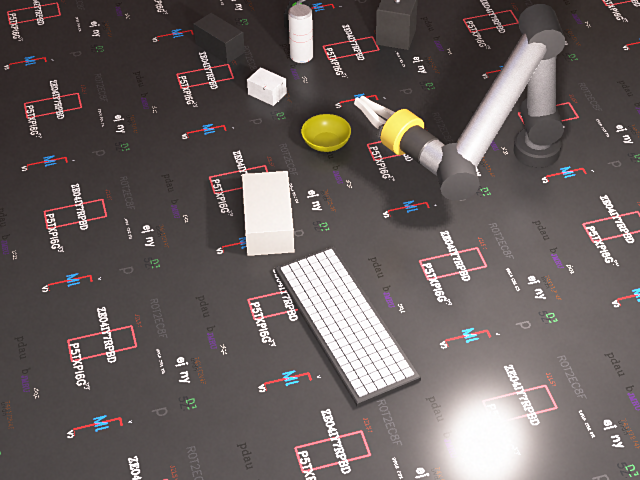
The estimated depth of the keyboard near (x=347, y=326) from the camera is 232 cm.
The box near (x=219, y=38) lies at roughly 283 cm from the camera.
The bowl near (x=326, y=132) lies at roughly 269 cm from the camera.
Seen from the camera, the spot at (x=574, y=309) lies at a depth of 236 cm.
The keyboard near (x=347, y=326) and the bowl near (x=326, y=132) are 55 cm apart.
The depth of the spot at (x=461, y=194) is 234 cm.
